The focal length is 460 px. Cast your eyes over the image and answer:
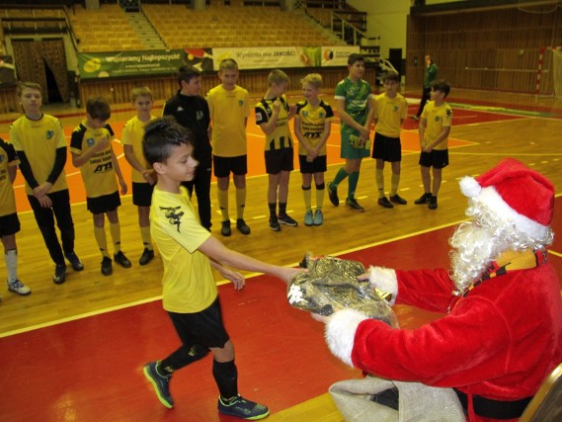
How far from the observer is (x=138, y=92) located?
4.84 m

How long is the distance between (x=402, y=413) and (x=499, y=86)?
24.0 m

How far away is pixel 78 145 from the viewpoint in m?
4.72

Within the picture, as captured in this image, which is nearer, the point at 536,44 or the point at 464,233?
the point at 464,233

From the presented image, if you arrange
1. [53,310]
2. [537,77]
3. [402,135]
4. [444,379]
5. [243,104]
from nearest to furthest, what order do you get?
[444,379]
[53,310]
[243,104]
[402,135]
[537,77]

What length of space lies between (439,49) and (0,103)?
2066 cm

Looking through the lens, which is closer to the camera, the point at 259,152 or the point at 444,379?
the point at 444,379

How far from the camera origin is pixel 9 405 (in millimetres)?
3038

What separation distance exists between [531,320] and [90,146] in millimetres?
4413

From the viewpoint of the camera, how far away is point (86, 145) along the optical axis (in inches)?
188

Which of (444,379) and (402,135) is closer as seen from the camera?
(444,379)

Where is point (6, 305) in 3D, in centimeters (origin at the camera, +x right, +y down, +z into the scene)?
(-255, 88, 435)

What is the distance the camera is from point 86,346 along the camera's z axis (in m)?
3.66

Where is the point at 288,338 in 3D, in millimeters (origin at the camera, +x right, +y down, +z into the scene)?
(63, 1006, 3658)

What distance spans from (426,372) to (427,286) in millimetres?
641

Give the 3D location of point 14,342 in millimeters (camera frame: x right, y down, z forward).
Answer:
(-2126, 1048, 3737)

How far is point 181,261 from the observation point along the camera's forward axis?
100.0 inches

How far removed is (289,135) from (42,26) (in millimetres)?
17993

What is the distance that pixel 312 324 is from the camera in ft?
12.7

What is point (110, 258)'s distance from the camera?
16.6ft

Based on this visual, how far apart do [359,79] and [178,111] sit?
8.98 ft

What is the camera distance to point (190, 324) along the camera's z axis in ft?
8.55

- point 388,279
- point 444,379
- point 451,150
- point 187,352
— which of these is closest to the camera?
point 444,379
